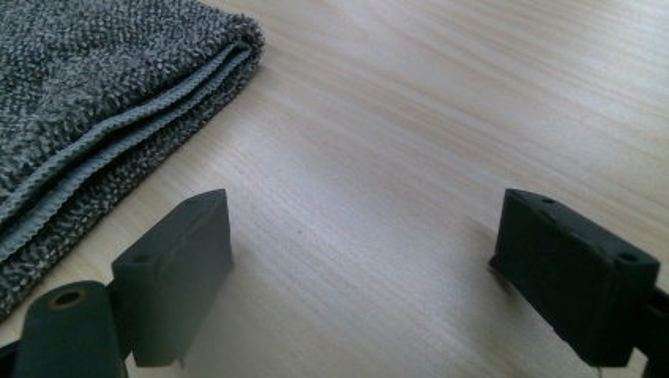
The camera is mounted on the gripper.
Q: distance from camera to the surface at (377, 84)?
A: Around 14 centimetres
Q: How far away does the surface at (305, 233) sit from the point where this was shot?
A: Around 11 centimetres
Q: distance camera the surface at (423, 128)
A: Around 13 centimetres
Q: How far is the surface at (32, 43) from where the picture was taken?
A: Around 11 centimetres
